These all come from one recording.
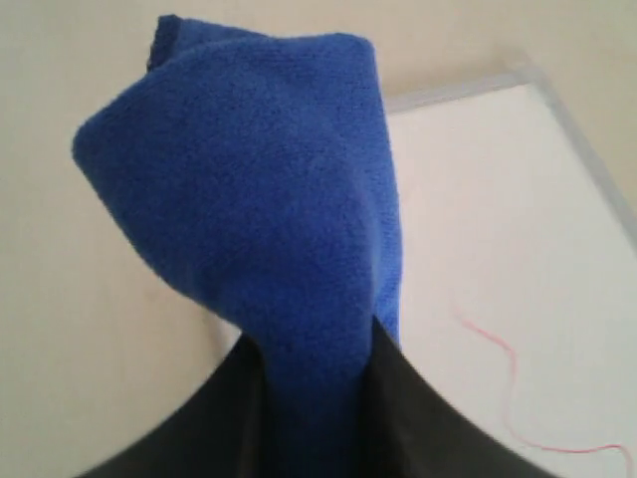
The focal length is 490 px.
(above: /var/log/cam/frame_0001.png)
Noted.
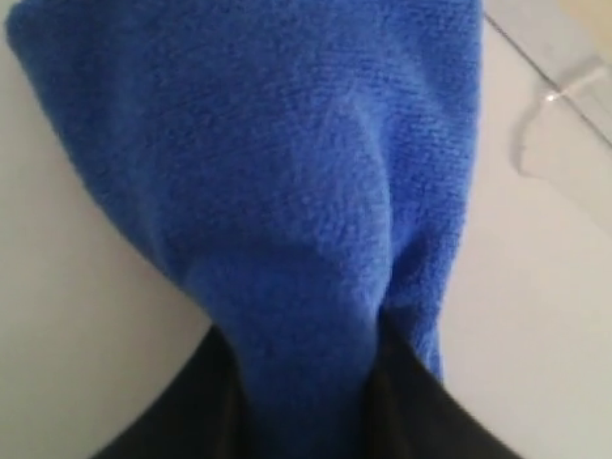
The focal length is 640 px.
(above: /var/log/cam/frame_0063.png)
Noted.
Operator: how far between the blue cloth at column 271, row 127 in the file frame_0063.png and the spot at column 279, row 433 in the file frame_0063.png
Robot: approx 3.8 cm
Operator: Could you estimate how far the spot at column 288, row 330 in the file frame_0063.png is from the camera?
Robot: That's 8.8 cm.
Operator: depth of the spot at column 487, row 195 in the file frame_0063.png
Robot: The camera is 14.8 cm from the spot at column 487, row 195 in the file frame_0063.png.
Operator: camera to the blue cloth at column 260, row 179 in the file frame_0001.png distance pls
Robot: Roughly 8.9 cm from the viewpoint.
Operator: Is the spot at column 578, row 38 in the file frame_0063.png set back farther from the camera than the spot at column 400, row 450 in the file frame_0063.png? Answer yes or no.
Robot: Yes.
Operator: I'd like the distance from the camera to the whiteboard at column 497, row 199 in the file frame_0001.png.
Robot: I'd estimate 34.8 cm.
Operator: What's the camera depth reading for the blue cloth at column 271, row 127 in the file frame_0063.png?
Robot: I'd estimate 8.6 cm.
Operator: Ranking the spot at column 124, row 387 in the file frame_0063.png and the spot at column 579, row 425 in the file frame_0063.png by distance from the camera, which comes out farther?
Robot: I'd go with the spot at column 579, row 425 in the file frame_0063.png.
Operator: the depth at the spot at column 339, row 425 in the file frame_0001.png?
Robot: Somewhere near 7.2 cm.
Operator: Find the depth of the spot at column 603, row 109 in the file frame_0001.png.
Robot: About 41.9 cm from the camera.
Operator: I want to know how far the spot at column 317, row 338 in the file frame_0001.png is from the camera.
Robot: 8.6 cm or so.
